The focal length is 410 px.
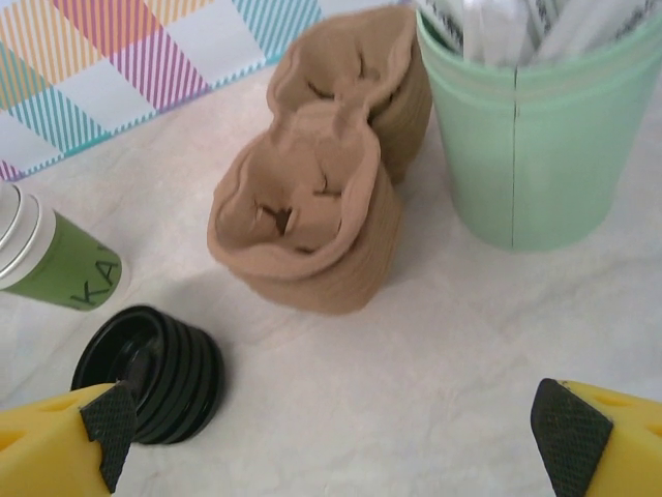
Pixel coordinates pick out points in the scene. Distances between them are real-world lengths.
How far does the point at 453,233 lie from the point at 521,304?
71 mm

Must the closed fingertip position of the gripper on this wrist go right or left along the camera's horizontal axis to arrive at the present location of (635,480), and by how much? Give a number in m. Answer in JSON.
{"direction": "right", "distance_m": 0.047}

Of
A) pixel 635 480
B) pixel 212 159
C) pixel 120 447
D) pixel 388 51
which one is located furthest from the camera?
pixel 212 159

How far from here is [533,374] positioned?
24.3cm

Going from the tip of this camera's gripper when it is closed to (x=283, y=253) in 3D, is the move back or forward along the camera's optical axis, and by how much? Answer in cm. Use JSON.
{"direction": "forward", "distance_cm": 12.4}

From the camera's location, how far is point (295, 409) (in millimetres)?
289

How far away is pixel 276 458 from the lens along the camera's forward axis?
279 mm

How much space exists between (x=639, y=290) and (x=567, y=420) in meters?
0.21

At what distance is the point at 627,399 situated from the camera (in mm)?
78

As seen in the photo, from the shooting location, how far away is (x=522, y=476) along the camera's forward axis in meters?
0.22

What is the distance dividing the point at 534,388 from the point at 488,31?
19.9 cm

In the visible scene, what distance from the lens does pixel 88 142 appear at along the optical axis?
59.9 centimetres

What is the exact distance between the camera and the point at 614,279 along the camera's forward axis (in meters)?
0.25

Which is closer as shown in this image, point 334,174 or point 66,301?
point 334,174

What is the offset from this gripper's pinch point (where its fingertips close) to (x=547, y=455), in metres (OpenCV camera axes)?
(0.047, 0.010, -0.005)

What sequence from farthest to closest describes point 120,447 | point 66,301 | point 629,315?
1. point 66,301
2. point 629,315
3. point 120,447

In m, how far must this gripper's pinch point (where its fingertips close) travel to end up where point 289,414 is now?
0.21

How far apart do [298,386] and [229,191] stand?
14.8 centimetres

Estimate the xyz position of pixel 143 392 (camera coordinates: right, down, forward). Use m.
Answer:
(-0.125, 0.097, 0.275)

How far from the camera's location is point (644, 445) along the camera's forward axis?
62 mm

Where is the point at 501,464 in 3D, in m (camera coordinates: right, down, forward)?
(0.100, 0.122, 0.229)

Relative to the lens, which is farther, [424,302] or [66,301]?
[66,301]

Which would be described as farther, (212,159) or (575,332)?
(212,159)

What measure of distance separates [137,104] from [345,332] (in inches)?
17.90

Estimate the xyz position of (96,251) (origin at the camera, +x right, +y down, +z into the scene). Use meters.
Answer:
(-0.216, 0.001, 0.380)

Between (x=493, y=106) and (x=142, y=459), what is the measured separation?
1.131ft

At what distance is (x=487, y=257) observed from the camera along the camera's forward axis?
28.6 centimetres
